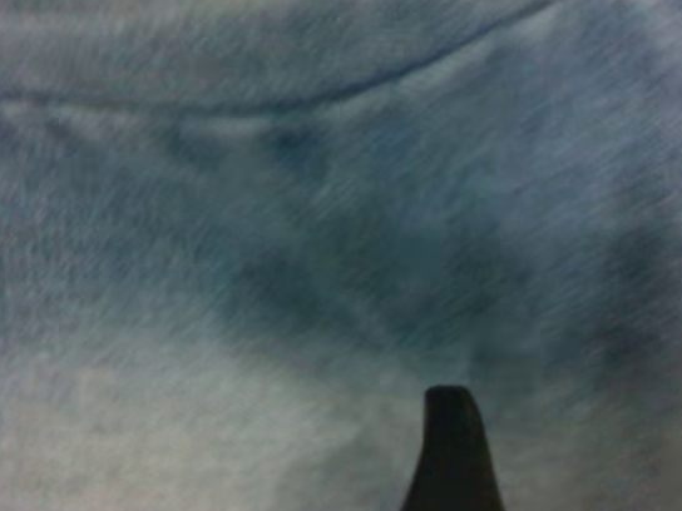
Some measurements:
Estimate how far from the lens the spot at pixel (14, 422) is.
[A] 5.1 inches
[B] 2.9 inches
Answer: A
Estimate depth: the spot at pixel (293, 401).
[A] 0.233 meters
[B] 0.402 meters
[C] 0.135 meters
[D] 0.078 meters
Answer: C
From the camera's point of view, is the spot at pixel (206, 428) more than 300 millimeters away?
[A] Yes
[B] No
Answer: B
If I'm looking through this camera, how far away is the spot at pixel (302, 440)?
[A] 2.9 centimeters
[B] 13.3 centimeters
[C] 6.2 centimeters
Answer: B
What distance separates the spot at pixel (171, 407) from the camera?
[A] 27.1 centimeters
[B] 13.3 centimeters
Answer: B
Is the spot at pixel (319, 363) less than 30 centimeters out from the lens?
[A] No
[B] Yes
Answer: B
